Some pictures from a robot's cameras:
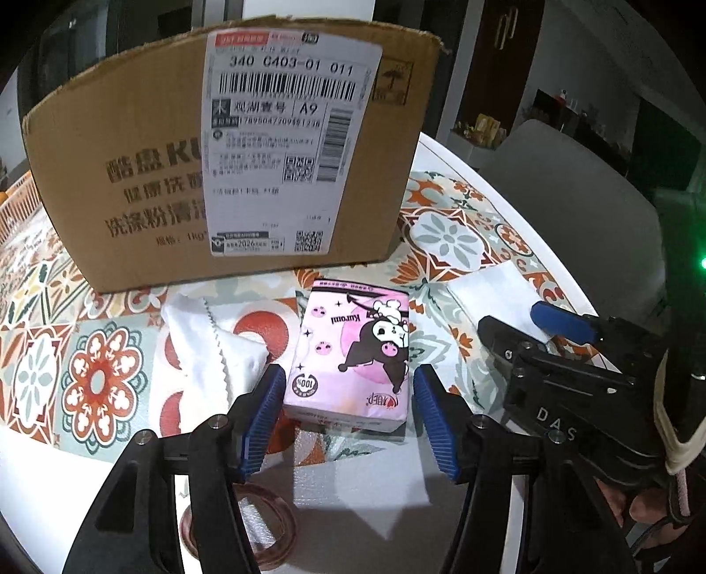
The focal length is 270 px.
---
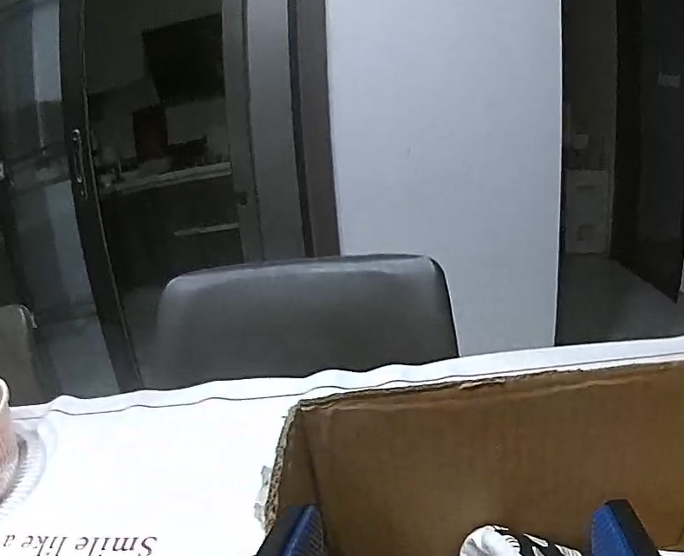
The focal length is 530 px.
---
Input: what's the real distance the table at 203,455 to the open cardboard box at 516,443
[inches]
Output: 12.8
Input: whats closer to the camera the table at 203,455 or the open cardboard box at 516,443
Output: open cardboard box
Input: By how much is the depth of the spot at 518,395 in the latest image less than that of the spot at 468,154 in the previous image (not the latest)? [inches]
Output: 61.4
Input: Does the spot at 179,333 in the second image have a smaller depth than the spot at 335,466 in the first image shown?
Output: No.
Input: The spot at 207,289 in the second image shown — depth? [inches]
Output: 25.5
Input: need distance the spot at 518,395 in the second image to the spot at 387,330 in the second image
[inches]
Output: 14.8
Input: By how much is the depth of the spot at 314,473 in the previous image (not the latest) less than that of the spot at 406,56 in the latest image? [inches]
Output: 44.8
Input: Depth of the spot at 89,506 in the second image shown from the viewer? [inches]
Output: 16.2
